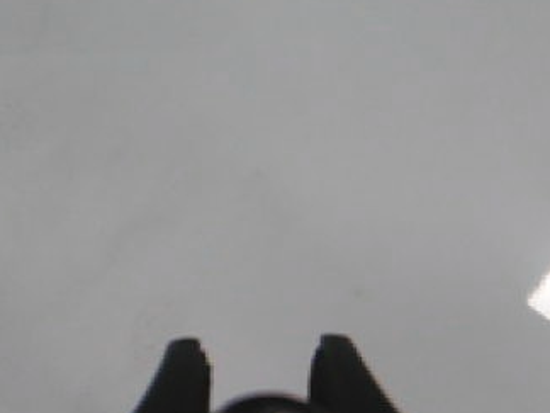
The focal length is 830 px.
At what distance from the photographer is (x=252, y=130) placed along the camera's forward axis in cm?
26.5

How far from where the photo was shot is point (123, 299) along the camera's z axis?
0.817 ft

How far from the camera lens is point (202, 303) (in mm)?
245

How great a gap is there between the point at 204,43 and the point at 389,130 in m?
0.07

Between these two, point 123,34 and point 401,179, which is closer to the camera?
point 401,179

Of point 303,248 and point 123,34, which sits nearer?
point 303,248

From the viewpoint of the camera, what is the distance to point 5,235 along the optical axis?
0.861 feet

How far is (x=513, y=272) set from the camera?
23.6 cm

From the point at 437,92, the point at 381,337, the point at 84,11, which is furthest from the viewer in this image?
the point at 84,11

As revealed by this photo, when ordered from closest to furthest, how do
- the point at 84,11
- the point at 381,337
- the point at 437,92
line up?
1. the point at 381,337
2. the point at 437,92
3. the point at 84,11

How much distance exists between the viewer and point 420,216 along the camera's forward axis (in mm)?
246

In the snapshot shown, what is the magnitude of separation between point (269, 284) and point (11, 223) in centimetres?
8.6

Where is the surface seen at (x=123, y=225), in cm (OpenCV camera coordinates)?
(-4.7, 0.6, 25.8)

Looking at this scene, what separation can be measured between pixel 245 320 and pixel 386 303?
0.04 meters

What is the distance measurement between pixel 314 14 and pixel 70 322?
0.418 feet

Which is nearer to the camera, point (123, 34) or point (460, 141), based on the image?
point (460, 141)

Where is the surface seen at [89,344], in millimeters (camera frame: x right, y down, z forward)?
(-55, 40, 245)

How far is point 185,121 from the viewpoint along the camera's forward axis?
0.885ft

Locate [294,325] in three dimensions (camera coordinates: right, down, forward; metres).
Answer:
(0.006, 0.034, 0.239)

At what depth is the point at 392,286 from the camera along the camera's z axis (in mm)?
239

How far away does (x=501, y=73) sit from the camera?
26.1 centimetres

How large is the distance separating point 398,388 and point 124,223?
9.6cm
